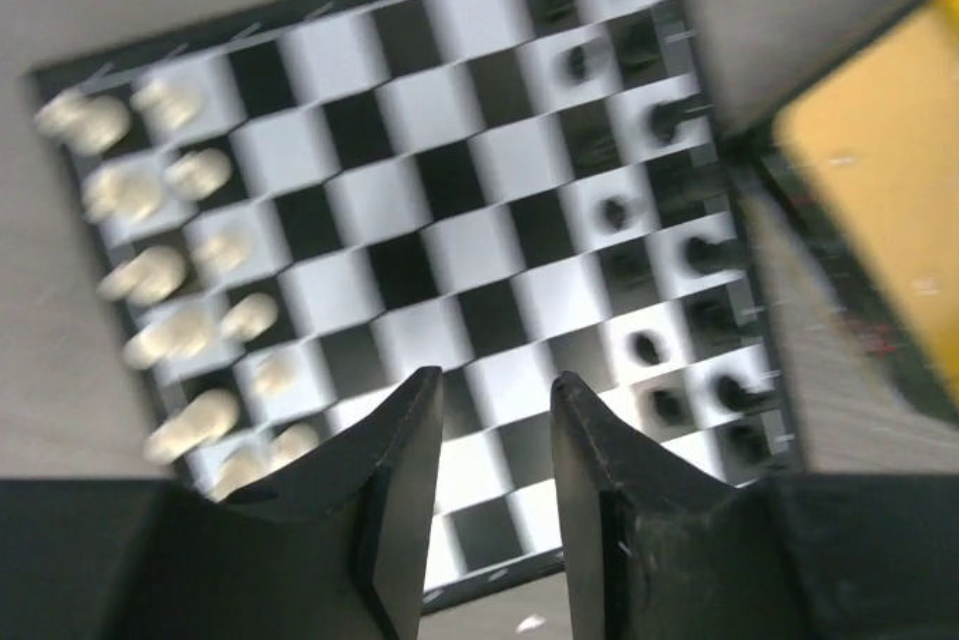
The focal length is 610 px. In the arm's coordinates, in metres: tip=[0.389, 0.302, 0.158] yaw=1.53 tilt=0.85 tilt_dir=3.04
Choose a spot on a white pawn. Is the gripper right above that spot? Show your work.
White pawn: at (145, 279)
Where the gripper would land: (478, 342)
Gap right in the image ≈ -0.139 m
Gap up in the image ≈ 0.027 m
Image right, in the arm's axes = (cos(yaw), sin(yaw)) = (cos(1.53), sin(1.53)) = (0.041, 0.999)
Image up, in the arm's axes = (-sin(yaw), cos(yaw)) = (-0.999, 0.041)
Move = gap right × image right + gap up × image up = -0.139 × (0.041, 0.999) + 0.027 × (-0.999, 0.041) = (-0.033, -0.138) m
Goal = tip + move = (0.389, 0.302) + (-0.033, -0.138) = (0.356, 0.164) m
Length of the move = √((-0.033)² + (-0.138)²) = 0.142 m
Lined up (within 0.02 m)? 0.142 ≥ 0.02, so no
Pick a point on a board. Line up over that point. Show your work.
Board: at (395, 188)
Where the gripper would land: (478, 342)
Gap right in the image ≈ -0.036 m
Gap up in the image ≈ 0.068 m
Image right, in the arm's axes = (cos(yaw), sin(yaw)) = (cos(1.53), sin(1.53)) = (0.041, 0.999)
Image up, in the arm's axes = (-sin(yaw), cos(yaw)) = (-0.999, 0.041)
Move = gap right × image right + gap up × image up = -0.036 × (0.041, 0.999) + 0.068 × (-0.999, 0.041) = (-0.069, -0.033) m
Goal = tip + move = (0.389, 0.302) + (-0.069, -0.033) = (0.320, 0.269) m
Length of the move = √((-0.069)² + (-0.033)²) = 0.076 m
Lined up already (within 0.02 m)? 0.076 ≥ 0.02, so no
